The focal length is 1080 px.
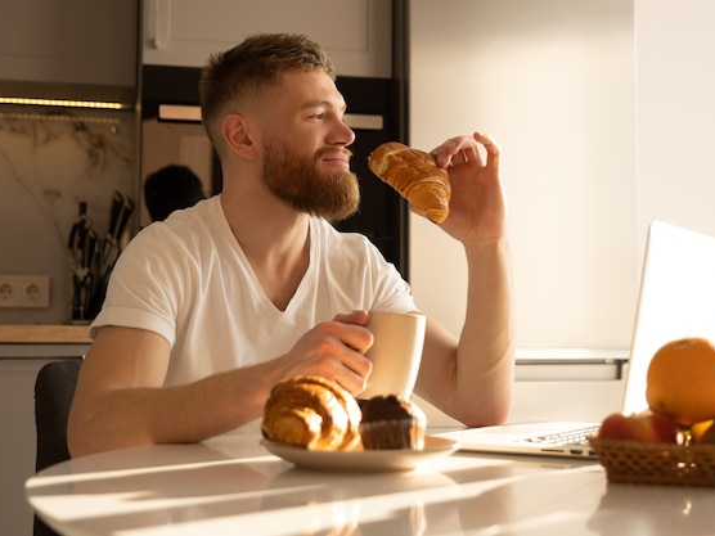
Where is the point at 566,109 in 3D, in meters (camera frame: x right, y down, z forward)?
(0.62, -0.47, 3.21)

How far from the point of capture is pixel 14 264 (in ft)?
11.4

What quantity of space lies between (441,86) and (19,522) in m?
1.63

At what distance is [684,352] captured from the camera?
93 cm

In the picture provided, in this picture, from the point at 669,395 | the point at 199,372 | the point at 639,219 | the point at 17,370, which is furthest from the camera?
the point at 639,219

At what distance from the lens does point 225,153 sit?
6.65ft

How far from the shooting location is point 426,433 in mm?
1358

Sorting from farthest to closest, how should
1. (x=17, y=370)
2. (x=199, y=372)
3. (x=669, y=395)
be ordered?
(x=17, y=370)
(x=199, y=372)
(x=669, y=395)

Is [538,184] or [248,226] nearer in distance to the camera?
[248,226]

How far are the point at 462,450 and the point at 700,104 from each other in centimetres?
282

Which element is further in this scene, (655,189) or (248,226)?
(655,189)

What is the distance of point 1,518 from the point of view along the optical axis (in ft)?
9.07

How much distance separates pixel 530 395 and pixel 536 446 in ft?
6.30

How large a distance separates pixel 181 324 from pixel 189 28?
1583 mm

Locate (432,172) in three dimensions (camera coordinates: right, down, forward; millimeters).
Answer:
(110, -139, 1576)

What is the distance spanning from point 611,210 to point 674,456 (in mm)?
2380

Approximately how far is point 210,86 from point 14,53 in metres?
1.37

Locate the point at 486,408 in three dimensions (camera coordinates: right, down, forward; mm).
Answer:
(198, 215, 1654)

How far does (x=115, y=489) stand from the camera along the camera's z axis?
91 cm

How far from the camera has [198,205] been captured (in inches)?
73.4

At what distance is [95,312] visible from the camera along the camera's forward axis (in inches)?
133

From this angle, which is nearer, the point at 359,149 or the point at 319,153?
the point at 319,153

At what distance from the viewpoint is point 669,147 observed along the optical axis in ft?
12.0
